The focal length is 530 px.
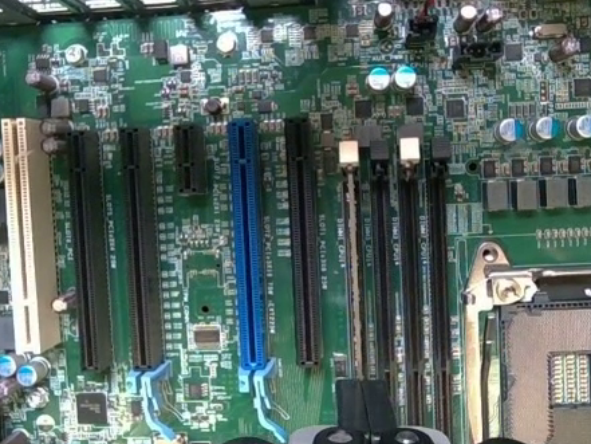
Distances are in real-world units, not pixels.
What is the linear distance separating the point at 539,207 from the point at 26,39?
0.656 ft

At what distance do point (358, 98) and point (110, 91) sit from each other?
0.093 m

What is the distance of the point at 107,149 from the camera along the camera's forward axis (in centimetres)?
20.1

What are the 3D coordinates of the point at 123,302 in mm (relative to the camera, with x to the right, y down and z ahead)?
(-65, 30, 205)

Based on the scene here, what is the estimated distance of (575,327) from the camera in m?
0.186

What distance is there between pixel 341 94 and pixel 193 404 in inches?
5.09

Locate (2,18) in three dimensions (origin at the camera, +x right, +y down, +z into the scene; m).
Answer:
(-0.108, -0.075, 0.195)

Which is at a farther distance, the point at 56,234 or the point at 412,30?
the point at 56,234

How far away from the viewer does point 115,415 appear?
8.22 inches

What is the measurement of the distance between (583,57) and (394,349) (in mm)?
126

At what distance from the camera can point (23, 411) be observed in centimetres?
21.2

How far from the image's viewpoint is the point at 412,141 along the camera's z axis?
0.172 meters

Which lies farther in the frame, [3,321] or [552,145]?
[3,321]

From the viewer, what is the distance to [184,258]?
0.661 ft

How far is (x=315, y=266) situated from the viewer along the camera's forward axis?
193 millimetres

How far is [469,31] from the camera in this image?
0.601 ft

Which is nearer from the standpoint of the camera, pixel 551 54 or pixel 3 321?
pixel 551 54

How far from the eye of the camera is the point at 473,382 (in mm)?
192

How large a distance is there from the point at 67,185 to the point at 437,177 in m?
0.138

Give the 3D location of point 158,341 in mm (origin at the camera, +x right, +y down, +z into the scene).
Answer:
(-51, 45, 203)

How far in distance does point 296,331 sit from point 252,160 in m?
0.065
